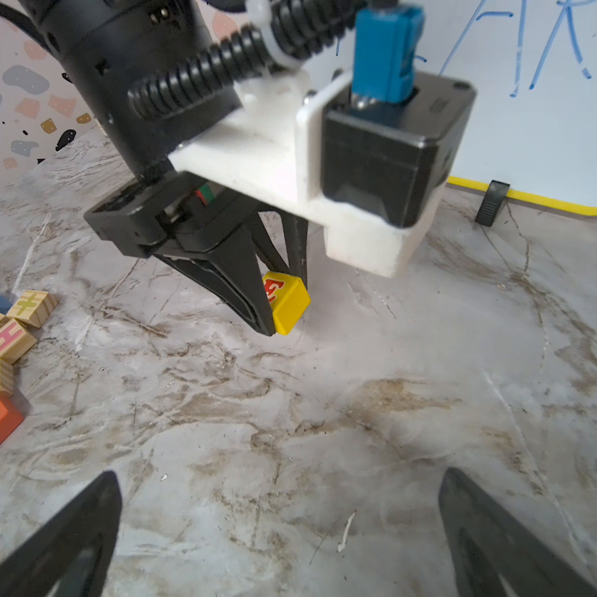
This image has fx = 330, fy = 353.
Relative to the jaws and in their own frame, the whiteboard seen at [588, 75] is 19.2 centimeters to the right, 11.0 centimeters up and 18.6 centimeters forward.
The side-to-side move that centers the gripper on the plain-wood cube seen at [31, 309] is 22.6 centimeters to the left.
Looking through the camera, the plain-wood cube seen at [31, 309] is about 29.9 centimeters away.
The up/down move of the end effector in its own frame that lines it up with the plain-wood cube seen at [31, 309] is 5.6 centimeters down.
